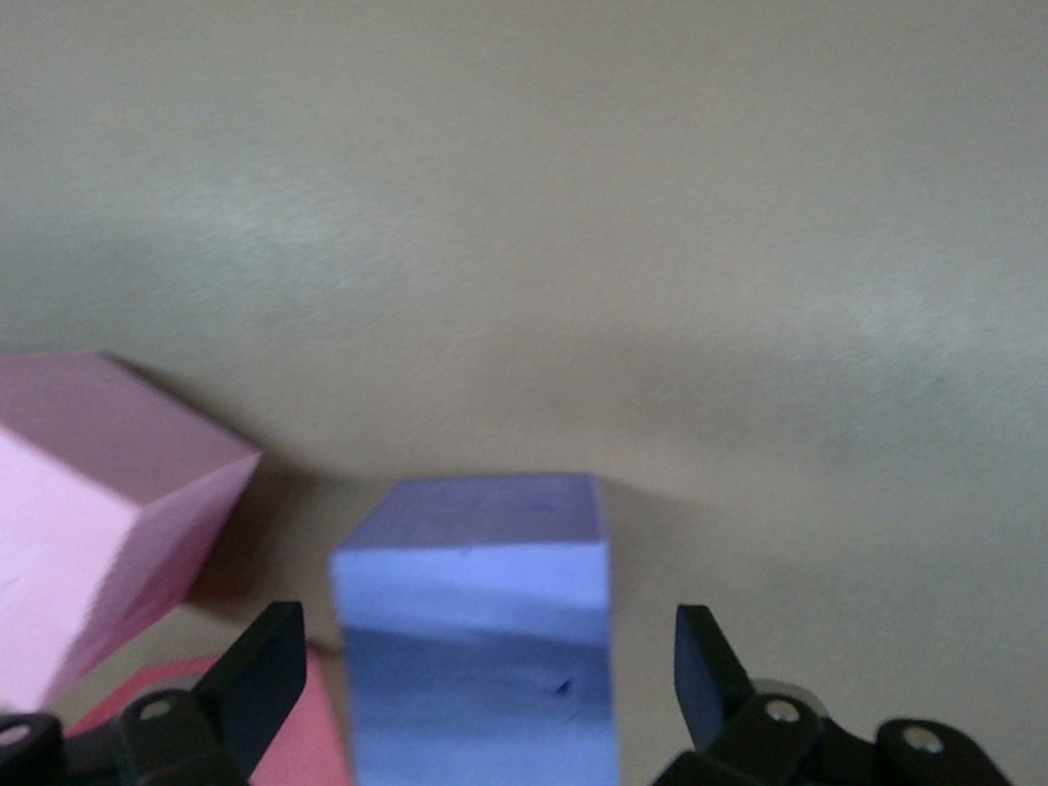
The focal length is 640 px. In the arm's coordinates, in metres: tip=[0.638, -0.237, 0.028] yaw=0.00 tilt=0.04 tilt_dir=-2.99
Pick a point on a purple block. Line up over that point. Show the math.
Purple block: pixel (477, 641)
Where the gripper would land: (489, 640)
Offset right in the picture ≈ 0.000 m
Offset up in the picture ≈ 0.011 m
Picture right, in the arm's axes = (cos(yaw), sin(yaw)) = (cos(0.00), sin(0.00)) = (1.000, 0.000)
Picture up, in the arm's axes = (-sin(yaw), cos(yaw)) = (0.000, 1.000)
Move = offset right × picture right + offset up × picture up = 0.000 × (1.000, 0.000) + 0.011 × (0.000, 1.000) = (0.000, 0.011) m
Goal = tip + move = (0.638, -0.237) + (0.000, 0.011) = (0.638, -0.226) m
Length of the move = √(0.000² + 0.011²) = 0.011 m
Lined up already (within 0.02 m)? 0.011 < 0.02, so yes
